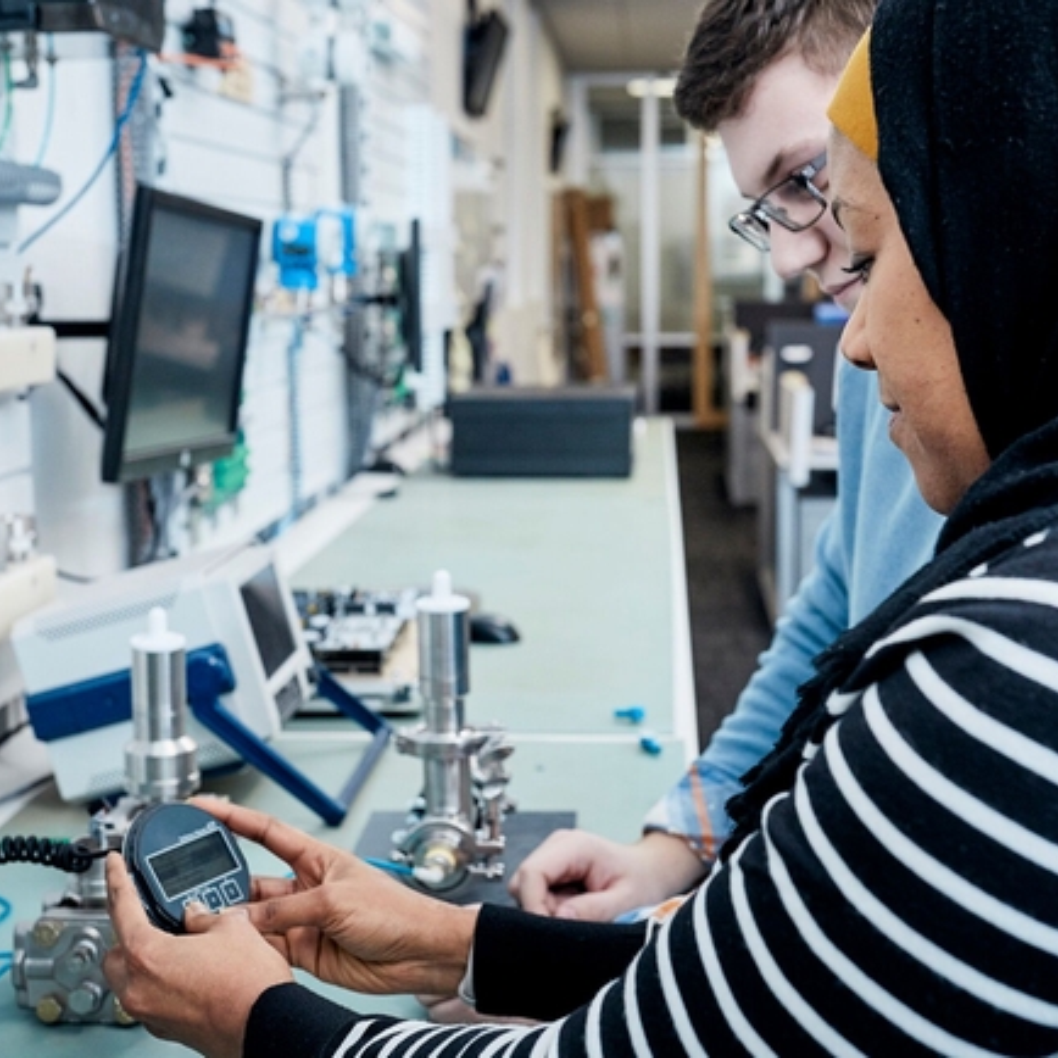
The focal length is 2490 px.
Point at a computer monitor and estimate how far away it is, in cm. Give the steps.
Pixel: (176, 335)
Edges: (157, 471), (198, 203)
Apparent span = sqrt((198 - 157)^2 + (471 - 203)^2) = 271 px
True span: about 27.5 cm
Depth = focal length * true span / apparent span = 2490 * 27.5 / 271 = 252.7 cm
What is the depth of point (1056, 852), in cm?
119.6
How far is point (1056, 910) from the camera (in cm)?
119.9
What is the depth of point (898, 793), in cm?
122.2
